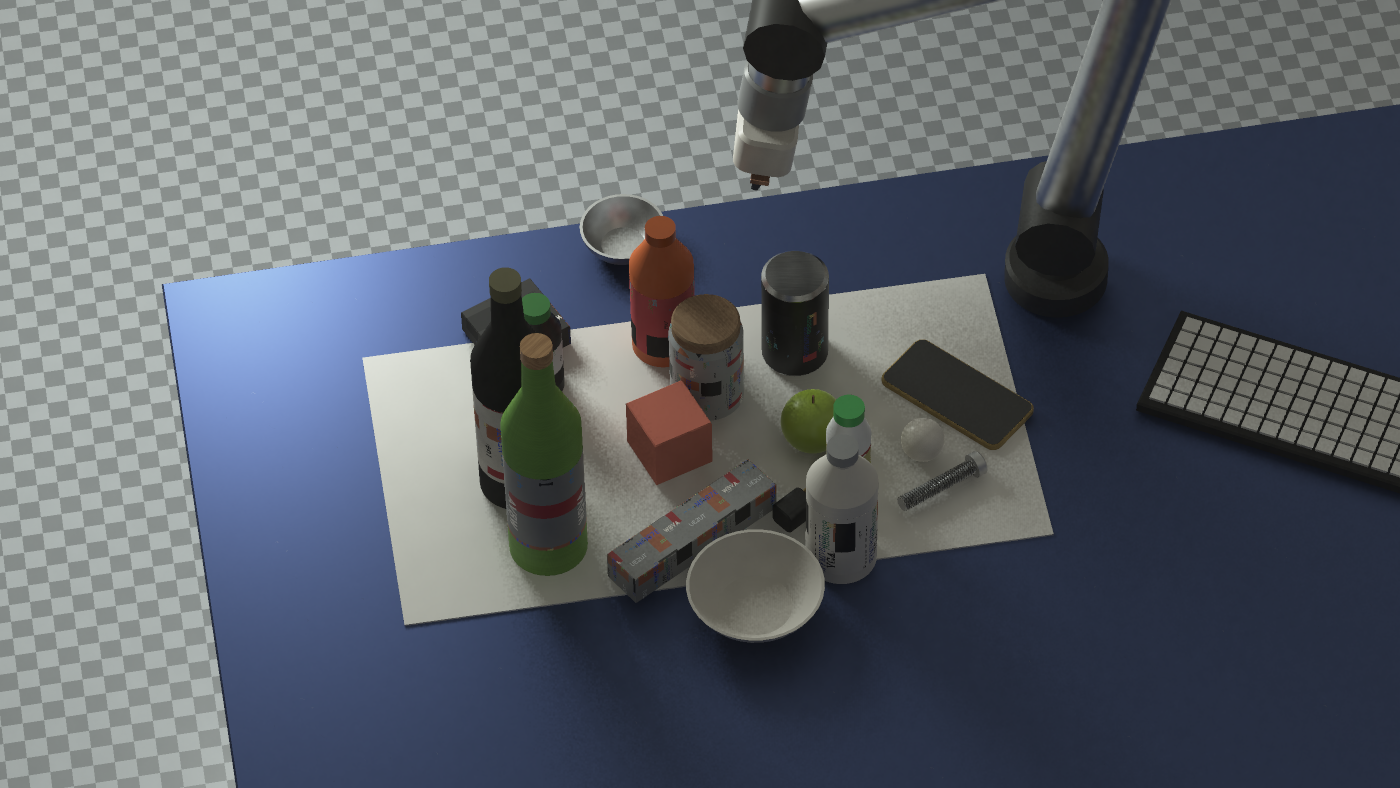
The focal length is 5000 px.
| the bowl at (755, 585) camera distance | 4.8m |
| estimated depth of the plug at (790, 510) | 4.8m |
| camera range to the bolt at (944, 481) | 4.8m |
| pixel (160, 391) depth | 5.8m |
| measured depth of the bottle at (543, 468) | 4.7m |
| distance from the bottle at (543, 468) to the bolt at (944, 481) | 0.4m |
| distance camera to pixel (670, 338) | 4.9m |
